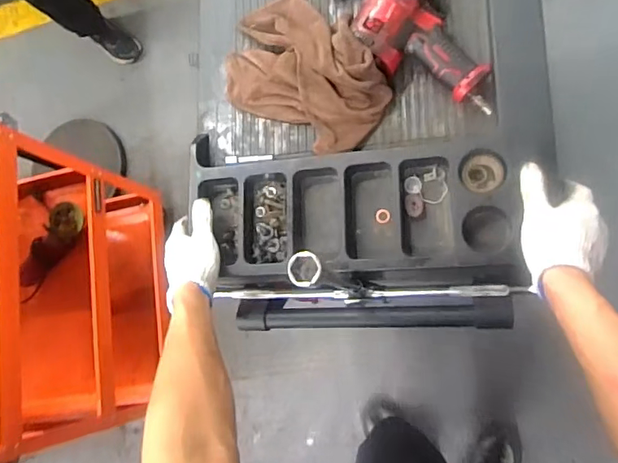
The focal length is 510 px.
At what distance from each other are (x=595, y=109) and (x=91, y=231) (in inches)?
61.28

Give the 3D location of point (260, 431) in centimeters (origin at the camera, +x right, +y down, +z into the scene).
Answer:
(-14.1, 58.5, 148.7)

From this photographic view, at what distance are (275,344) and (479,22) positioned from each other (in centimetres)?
110.5

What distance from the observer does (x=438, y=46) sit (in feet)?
2.081

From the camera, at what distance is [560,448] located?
4.320ft

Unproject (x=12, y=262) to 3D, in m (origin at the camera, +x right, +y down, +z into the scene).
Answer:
(-0.584, 0.062, 1.000)

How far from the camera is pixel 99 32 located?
1.810 metres

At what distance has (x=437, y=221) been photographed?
2.125 feet

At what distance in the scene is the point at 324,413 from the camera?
4.868 ft

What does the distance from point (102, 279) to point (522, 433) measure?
116.4cm

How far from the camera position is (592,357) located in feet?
1.541

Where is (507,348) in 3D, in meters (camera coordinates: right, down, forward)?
(0.529, 0.314, 1.374)

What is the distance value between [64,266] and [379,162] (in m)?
1.000

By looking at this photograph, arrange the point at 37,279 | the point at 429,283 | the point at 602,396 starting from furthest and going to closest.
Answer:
the point at 37,279
the point at 429,283
the point at 602,396

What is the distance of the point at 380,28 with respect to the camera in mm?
636

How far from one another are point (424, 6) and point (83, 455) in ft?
5.341

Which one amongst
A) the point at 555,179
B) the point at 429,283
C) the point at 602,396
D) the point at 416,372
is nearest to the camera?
the point at 602,396

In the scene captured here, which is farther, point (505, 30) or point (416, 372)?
point (416, 372)

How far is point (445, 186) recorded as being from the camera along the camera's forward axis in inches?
25.10

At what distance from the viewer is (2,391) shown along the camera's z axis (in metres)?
0.919

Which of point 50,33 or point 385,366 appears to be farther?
point 50,33

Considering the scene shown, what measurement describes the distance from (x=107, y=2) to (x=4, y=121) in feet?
3.127

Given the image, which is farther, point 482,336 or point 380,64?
point 482,336
